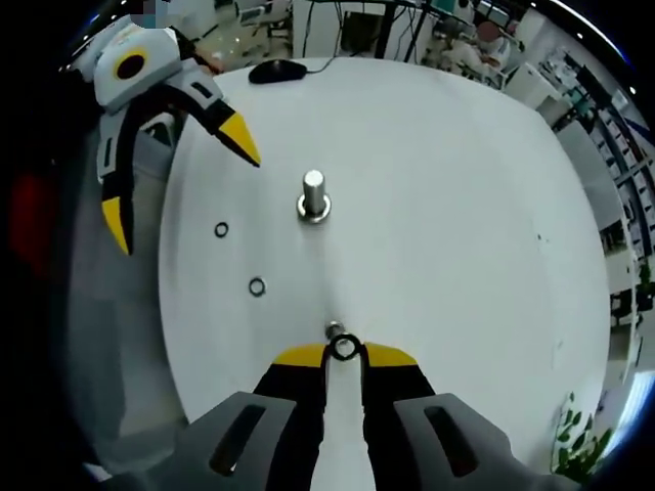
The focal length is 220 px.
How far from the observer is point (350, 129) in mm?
275

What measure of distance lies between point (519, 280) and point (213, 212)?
429 mm

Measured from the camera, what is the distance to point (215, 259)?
8.37 inches

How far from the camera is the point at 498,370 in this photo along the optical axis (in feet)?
0.653

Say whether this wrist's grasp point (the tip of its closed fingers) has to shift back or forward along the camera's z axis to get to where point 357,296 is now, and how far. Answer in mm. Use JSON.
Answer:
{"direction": "forward", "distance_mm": 90}

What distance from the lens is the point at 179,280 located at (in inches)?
7.95

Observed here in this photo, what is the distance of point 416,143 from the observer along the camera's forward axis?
279 mm

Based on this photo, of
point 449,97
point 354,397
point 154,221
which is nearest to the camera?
point 354,397

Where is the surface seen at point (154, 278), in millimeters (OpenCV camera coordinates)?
(-236, 38, 208)

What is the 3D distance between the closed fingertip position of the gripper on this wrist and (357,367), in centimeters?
9.2

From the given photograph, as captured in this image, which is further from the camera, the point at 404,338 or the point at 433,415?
the point at 404,338

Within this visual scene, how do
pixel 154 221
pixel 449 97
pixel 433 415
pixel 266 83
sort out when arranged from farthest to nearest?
pixel 449 97
pixel 266 83
pixel 154 221
pixel 433 415

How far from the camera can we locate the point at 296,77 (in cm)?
30.2

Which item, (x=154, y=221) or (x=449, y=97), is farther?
(x=449, y=97)

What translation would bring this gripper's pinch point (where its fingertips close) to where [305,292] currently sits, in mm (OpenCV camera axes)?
(-34, -20, 86)

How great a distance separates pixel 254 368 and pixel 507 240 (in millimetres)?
370

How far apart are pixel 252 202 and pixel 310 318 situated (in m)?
0.145

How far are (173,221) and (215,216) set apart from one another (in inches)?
2.61

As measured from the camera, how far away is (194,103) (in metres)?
0.119

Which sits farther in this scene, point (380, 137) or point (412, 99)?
point (412, 99)

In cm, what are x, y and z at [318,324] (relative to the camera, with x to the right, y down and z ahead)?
(-1.7, 7.4, 20.4)

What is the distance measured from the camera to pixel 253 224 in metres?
0.226

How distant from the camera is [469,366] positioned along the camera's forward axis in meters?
0.200

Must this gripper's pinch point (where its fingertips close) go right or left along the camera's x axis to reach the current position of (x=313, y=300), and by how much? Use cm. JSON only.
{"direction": "left", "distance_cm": 2.6}

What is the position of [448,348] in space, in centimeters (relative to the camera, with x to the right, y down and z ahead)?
(12.9, 11.2, 20.6)

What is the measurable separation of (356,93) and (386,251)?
0.283m

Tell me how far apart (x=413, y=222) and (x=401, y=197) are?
34 millimetres
